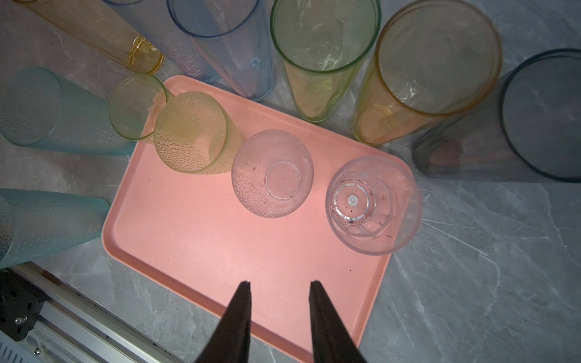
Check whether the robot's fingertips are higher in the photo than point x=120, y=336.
yes
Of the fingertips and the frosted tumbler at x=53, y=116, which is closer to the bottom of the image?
the fingertips
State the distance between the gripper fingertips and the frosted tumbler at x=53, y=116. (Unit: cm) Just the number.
27.6
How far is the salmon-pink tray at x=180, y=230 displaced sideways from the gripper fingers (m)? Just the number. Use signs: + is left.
+0.153
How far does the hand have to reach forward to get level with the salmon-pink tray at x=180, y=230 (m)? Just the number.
0.170
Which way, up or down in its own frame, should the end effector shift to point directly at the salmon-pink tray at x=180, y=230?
down
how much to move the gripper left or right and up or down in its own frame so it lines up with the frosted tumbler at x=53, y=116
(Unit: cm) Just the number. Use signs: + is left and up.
(+23.2, +4.8)
